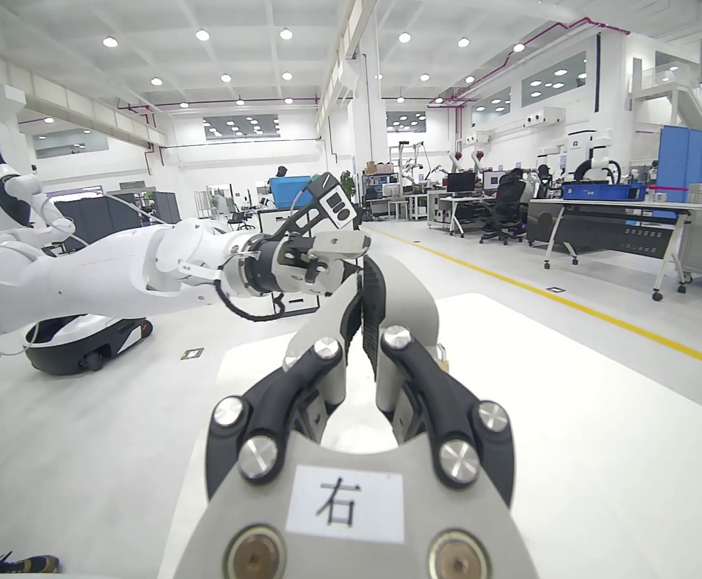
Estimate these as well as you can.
Give the depth of the spot at (279, 348) relative to the camera. Round it. -> 0.5 m
How far apart are the spot at (617, 39) and the spot at (536, 64) in real space, point to point? Round it. -> 1.5 m
Let me know the depth of the spot at (617, 39). Round it. -> 3.8 m
Given the spot at (330, 51) and the spot at (564, 515), return the one farther from the camera. -> the spot at (330, 51)
